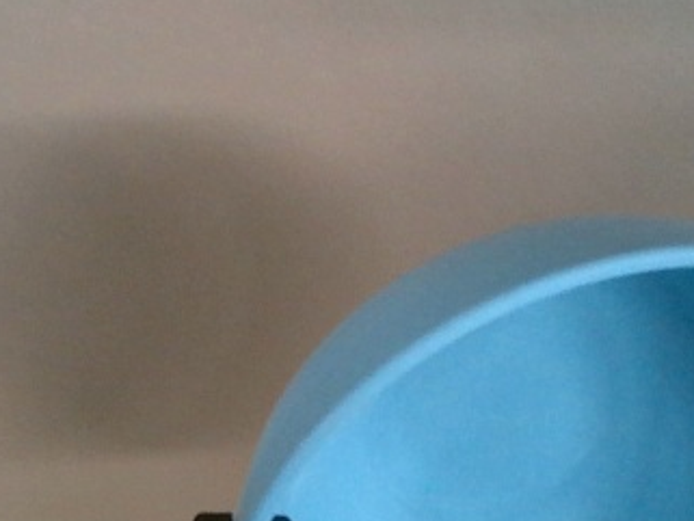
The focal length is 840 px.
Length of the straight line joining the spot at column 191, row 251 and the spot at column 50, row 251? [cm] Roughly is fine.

I get 5 centimeters.

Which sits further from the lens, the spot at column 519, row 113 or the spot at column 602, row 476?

The farther one is the spot at column 519, row 113.

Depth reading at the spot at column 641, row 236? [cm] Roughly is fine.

Approximately 13 centimeters.

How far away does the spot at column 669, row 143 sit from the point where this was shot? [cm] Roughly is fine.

Its depth is about 33 centimeters.

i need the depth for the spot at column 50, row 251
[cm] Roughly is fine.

Depth: 30 centimeters.

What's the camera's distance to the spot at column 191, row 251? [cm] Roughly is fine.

Roughly 31 centimeters.

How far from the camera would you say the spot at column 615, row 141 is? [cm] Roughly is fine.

It's 32 centimeters away.

